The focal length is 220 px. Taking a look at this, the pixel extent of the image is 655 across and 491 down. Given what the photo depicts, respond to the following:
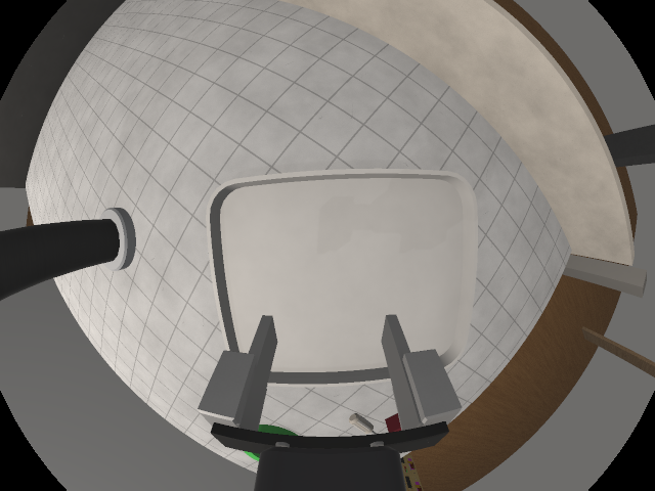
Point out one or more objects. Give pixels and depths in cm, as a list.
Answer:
- screwdriver [361,423]: 23.0 cm
- tray [344,267]: 22.2 cm

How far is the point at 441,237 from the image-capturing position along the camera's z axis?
218 millimetres

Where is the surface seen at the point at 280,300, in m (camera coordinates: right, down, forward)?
(-0.049, 0.057, 0.226)

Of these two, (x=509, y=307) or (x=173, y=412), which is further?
(x=173, y=412)

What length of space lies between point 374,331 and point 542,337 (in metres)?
2.352

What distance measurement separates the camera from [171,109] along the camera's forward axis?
20.5 cm

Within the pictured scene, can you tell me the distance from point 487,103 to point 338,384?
372 millimetres

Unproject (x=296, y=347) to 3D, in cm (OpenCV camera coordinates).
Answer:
(-3.5, 11.5, 23.2)

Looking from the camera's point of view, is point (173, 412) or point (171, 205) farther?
point (173, 412)

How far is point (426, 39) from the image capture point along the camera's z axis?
15.5 centimetres

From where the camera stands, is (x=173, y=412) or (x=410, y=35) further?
(x=173, y=412)

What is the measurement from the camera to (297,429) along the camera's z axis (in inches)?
9.89

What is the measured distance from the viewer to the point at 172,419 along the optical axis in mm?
258

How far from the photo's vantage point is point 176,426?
10.25 inches

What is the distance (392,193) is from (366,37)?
0.714 ft

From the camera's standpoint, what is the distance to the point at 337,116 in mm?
208

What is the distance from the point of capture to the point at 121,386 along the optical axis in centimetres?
41.1

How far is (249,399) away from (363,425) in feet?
0.822
